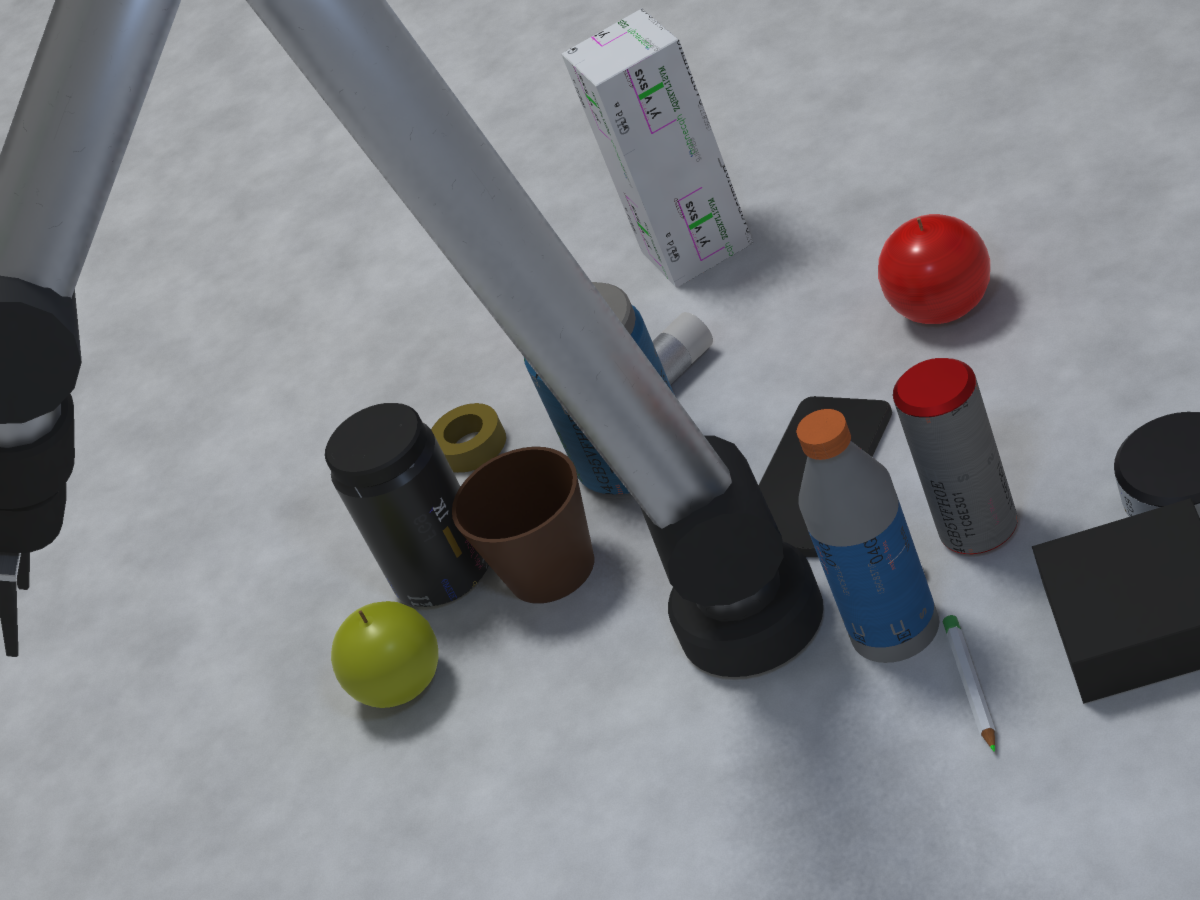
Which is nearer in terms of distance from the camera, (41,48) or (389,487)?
(41,48)

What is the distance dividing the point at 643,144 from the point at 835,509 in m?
0.458

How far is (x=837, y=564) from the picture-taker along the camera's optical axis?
56.89 inches

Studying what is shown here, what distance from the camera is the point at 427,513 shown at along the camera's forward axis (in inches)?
63.72

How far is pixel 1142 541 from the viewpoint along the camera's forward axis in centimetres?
145.1

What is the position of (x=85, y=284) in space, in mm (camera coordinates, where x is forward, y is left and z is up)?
(2148, 470, 151)

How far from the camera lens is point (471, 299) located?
1.934 metres

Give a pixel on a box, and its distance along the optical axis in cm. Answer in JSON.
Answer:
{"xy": [658, 146], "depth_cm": 177.8}

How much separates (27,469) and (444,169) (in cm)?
27.5

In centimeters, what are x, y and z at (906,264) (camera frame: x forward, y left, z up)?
(167.6, -21.8, 13.2)

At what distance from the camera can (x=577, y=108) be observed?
82.32 inches

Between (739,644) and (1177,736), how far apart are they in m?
0.282

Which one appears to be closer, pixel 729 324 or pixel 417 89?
pixel 417 89

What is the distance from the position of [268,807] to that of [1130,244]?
2.412 feet

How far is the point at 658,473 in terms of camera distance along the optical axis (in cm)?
142.9

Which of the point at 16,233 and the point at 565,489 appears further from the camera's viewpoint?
the point at 565,489

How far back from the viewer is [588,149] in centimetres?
203.8

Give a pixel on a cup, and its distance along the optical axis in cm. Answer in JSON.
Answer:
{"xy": [520, 507], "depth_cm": 167.0}

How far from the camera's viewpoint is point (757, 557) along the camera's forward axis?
57.97 inches
